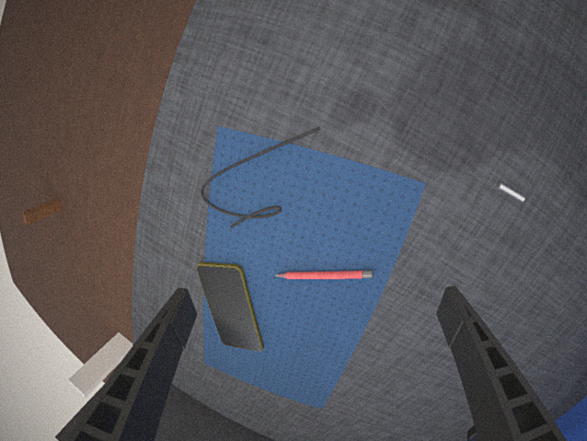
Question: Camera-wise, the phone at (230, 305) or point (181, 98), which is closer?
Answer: Closer: point (181, 98)

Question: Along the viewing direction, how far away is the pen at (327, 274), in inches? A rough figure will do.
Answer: Its depth is about 13 inches.

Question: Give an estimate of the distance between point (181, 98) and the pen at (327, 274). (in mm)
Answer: 264 millimetres or so.

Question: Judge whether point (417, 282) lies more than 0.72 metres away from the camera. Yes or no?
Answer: No

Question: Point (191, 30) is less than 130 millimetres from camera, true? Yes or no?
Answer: No

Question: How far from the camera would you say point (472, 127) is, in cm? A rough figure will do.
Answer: Roughly 23 centimetres.

